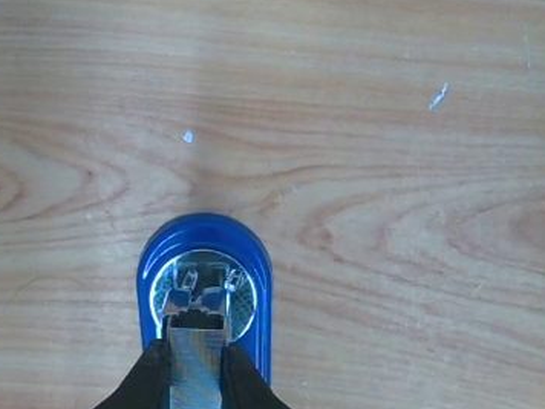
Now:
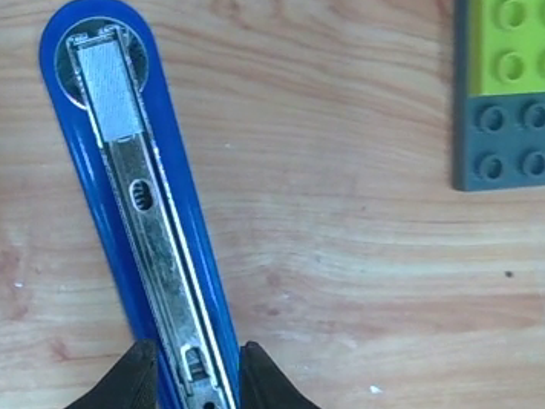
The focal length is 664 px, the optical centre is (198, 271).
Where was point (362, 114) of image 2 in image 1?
[472, 360]
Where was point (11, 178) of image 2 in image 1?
[64, 398]
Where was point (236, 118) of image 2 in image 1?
[317, 357]
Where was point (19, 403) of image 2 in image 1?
out of view
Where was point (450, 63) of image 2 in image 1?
out of view
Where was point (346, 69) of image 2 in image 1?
[459, 311]
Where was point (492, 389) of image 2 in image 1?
out of view
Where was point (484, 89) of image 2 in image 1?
out of view
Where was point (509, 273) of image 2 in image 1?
out of view
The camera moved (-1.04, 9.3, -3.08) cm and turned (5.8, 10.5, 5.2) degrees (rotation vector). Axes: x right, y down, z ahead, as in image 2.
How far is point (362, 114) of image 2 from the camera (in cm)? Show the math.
Same point in image 1: (472, 360)
Lens distortion: small
Without the rotation = (472, 360) rotated by (-5.8, -10.5, -5.2) degrees = (351, 404)
Shift in y = 404 - 114 = 290 px
Pixels from centre = 404 - 271 = 133 px
Depth = (focal length * move down - pixels from centre * move ahead) / shift = (664 * 9.3 - 133 * (-3.08)) / 290 = (6175.2 - (-409.64)) / 290 = 6584.84 / 290 = 22.7 cm
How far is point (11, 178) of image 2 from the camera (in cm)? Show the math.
Same point in image 1: (64, 398)
Lens distortion: small
Without the rotation = (64, 398) rotated by (-5.8, -10.5, -5.2) degrees = (-58, 497)
Shift in y = 497 - 178 = 319 px
Pixels from centre = 497 - 271 = 226 px
Depth = (focal length * move down - pixels from centre * move ahead) / shift = (664 * 9.3 - 226 * (-3.08)) / 319 = (6175.2 - (-696.08)) / 319 = 6871.28 / 319 = 21.5 cm
